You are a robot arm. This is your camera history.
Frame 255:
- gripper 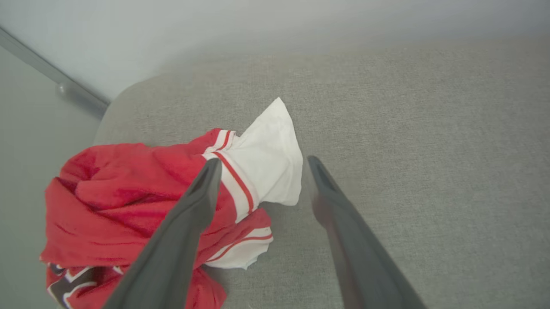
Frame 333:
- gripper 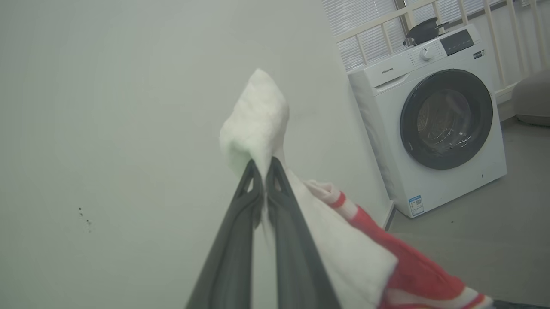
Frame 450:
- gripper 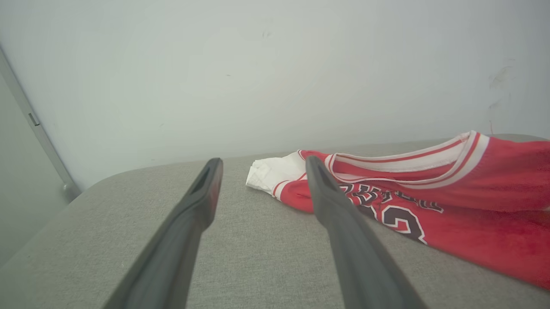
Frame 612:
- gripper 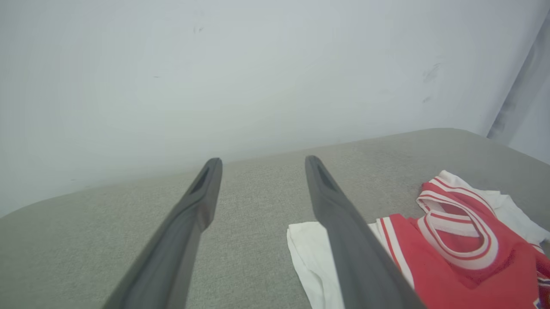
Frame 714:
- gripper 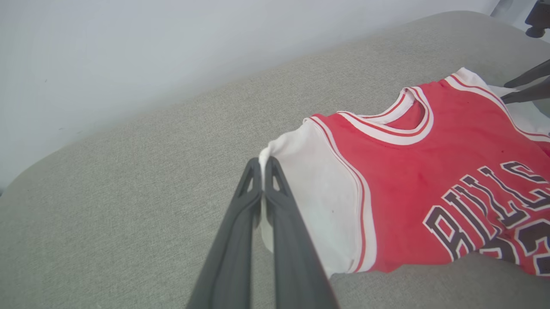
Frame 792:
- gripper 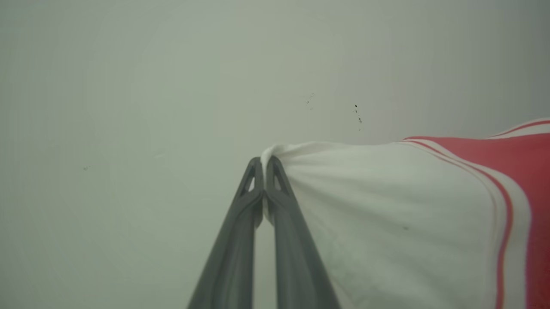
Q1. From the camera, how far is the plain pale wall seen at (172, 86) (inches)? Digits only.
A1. 16.4

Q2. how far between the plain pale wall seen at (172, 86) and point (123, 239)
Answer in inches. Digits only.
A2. 12.5

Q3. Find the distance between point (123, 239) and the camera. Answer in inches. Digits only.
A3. 16.0

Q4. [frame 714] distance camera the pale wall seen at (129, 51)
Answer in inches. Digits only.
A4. 16.3

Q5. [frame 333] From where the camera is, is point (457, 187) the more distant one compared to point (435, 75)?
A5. Yes

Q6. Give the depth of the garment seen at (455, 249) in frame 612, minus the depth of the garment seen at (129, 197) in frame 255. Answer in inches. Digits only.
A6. 2.9

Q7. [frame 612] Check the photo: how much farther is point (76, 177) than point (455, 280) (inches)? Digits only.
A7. 12.4

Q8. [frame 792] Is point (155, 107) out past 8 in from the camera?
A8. Yes

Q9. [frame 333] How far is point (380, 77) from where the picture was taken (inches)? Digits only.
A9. 32.6

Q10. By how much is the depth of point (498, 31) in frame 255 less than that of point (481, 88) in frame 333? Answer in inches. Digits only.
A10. 15.1

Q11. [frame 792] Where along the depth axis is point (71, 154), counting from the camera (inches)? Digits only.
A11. 16.0

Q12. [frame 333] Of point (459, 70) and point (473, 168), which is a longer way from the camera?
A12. point (473, 168)

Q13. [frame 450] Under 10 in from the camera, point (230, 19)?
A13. No

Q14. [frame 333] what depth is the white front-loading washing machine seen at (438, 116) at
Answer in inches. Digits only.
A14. 35.0

